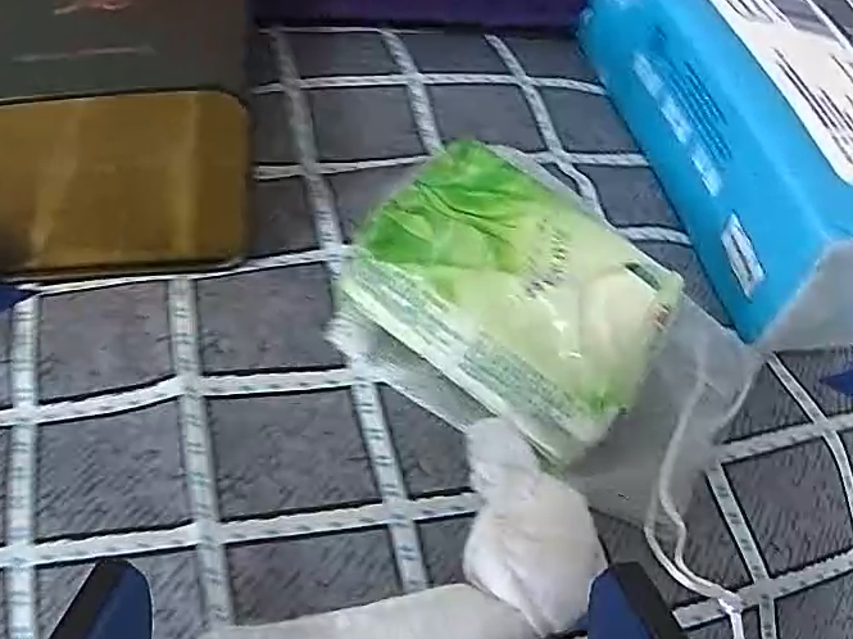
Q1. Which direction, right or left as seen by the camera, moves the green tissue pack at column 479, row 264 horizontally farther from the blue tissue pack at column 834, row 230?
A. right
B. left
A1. B

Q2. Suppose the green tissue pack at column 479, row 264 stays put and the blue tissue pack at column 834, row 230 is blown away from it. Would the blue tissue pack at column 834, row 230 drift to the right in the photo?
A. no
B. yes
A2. B

